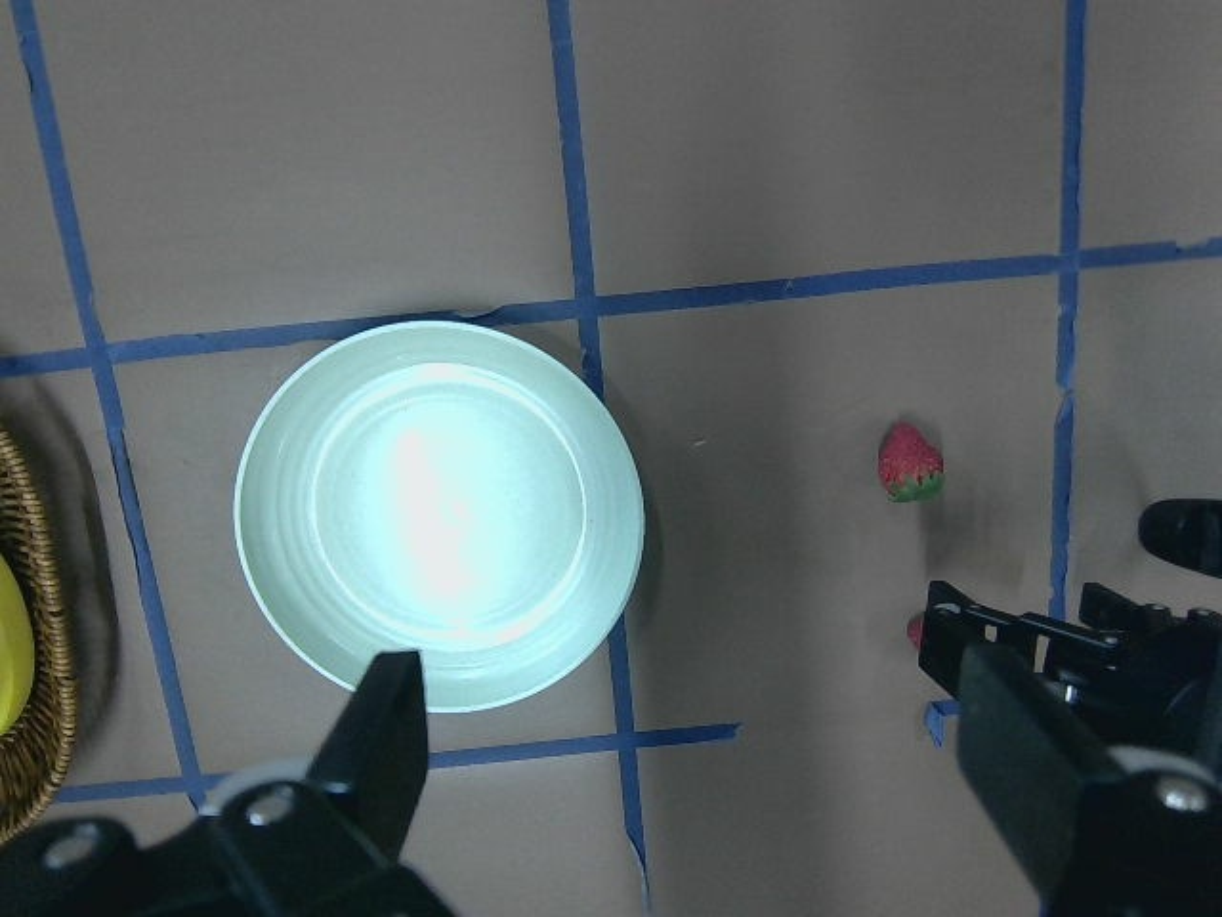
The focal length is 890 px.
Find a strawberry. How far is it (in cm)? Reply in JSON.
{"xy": [909, 463], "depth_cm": 44.0}
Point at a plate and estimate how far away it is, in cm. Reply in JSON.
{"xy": [440, 488], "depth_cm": 45.1}
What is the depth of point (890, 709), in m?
0.495
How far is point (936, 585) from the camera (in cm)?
42.3
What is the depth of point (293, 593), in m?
0.452
